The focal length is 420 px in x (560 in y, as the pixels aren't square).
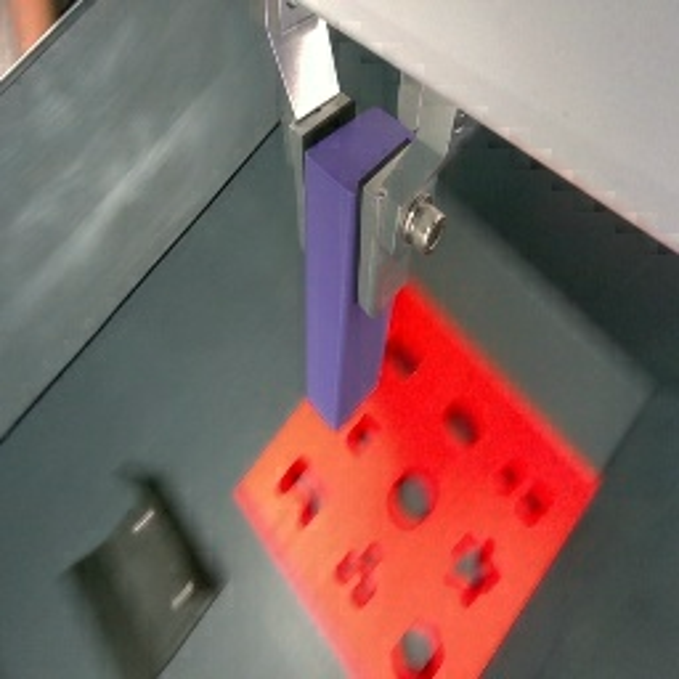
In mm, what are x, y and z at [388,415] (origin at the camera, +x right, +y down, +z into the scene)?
(54, 54, 394)

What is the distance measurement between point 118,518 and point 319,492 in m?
0.24

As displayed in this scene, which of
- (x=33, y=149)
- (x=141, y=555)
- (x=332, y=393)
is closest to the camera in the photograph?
(x=332, y=393)

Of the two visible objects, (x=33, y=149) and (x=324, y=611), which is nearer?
(x=324, y=611)

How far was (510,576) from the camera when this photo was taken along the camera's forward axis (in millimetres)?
344

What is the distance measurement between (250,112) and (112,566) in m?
0.44

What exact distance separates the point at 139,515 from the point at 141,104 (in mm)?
360

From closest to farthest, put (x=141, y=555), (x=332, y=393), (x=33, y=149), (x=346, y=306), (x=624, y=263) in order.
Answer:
(x=346, y=306), (x=332, y=393), (x=624, y=263), (x=141, y=555), (x=33, y=149)

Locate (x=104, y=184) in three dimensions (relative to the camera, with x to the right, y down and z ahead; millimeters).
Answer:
(-272, -140, 493)

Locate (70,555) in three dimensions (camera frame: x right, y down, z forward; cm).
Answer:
(-28.9, 17.9, 45.2)

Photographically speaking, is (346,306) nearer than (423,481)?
Yes

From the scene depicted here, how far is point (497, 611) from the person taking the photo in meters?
0.34

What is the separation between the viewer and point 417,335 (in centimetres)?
41.0

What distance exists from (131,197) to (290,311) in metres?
0.23

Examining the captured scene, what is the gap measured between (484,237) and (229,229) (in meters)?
0.31

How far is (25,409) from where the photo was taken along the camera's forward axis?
1.634ft

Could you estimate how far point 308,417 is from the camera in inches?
15.92

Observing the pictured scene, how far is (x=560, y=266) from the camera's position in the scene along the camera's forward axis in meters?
0.43

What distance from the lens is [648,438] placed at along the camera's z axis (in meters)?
0.39

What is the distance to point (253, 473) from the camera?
0.40m

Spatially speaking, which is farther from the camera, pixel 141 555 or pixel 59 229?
pixel 59 229

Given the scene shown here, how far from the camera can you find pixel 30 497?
1.563ft

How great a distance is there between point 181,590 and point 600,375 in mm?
460
